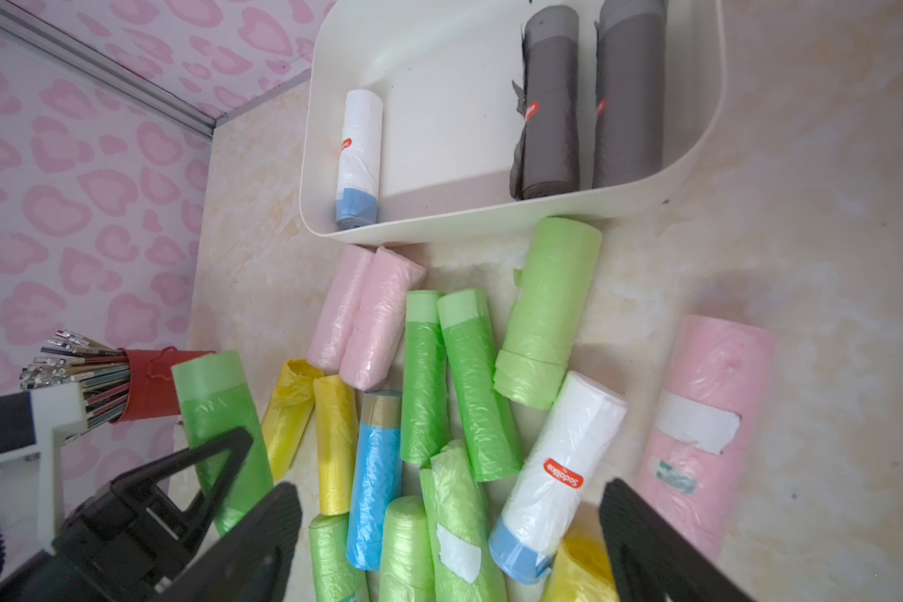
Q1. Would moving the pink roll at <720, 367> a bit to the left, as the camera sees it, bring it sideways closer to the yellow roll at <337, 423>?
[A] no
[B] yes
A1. [B]

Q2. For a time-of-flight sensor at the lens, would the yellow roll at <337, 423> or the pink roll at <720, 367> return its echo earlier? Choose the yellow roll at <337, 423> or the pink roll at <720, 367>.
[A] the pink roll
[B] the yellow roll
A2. [A]

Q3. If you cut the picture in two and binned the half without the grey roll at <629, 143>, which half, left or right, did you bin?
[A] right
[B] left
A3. [B]

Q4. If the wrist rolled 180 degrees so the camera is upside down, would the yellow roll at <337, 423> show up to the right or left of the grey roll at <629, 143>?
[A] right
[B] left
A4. [A]

